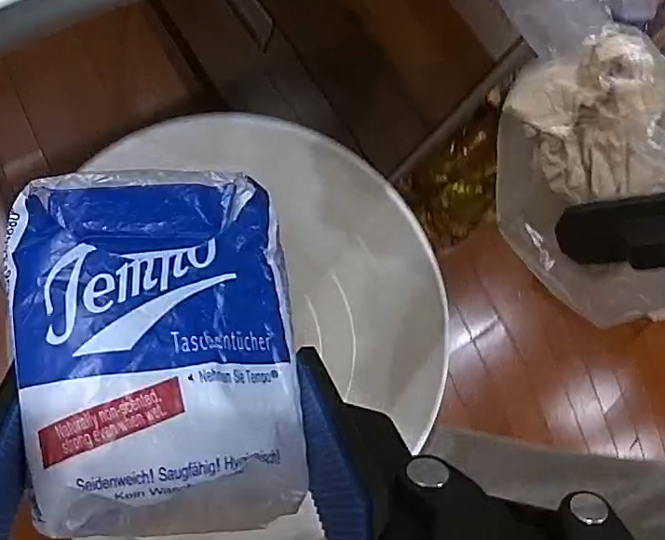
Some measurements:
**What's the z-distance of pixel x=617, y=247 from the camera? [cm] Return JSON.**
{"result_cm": 14.2}

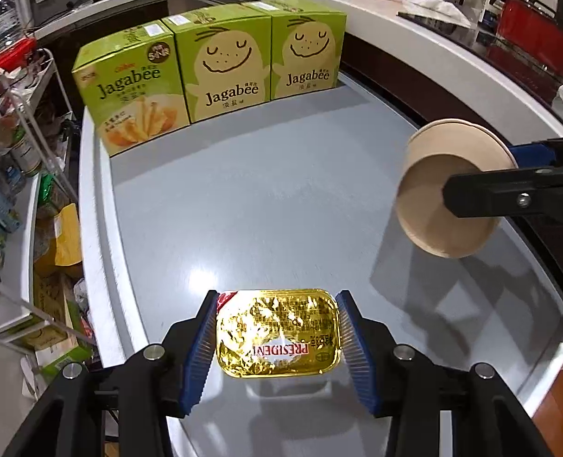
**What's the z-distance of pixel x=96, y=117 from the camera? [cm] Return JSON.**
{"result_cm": 22.8}

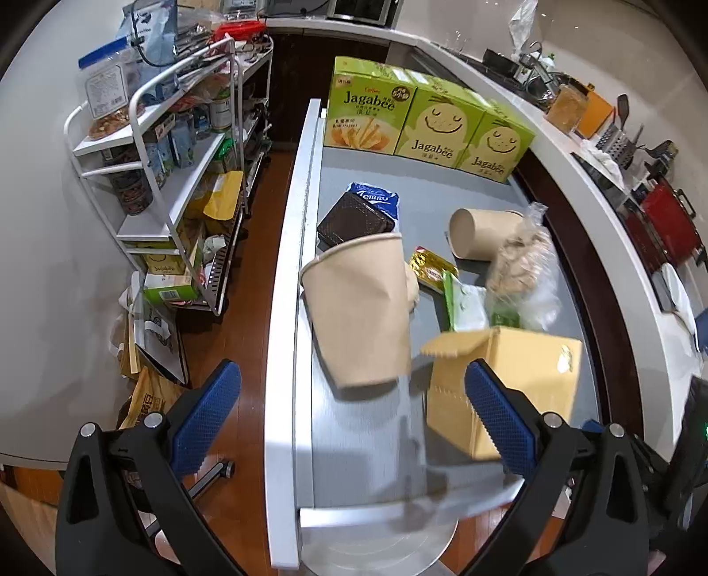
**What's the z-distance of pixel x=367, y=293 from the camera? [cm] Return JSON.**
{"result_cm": 16.4}

